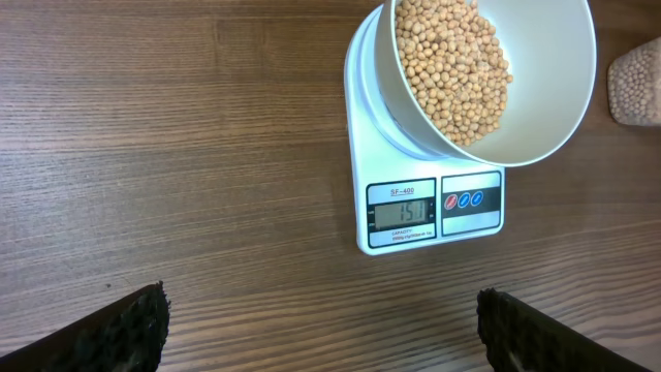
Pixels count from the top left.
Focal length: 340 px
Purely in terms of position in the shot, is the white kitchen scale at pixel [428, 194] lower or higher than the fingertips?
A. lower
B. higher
B.
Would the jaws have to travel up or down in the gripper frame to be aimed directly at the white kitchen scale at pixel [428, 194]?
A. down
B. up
A.
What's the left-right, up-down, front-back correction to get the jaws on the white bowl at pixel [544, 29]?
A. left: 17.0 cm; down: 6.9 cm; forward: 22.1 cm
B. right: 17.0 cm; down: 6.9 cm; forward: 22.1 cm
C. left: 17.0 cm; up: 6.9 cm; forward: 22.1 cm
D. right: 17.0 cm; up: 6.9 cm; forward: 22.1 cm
D.
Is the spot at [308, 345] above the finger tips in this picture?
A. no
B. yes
A.
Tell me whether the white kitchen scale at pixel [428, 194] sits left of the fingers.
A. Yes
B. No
B.
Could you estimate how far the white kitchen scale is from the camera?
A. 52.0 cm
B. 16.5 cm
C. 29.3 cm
C.
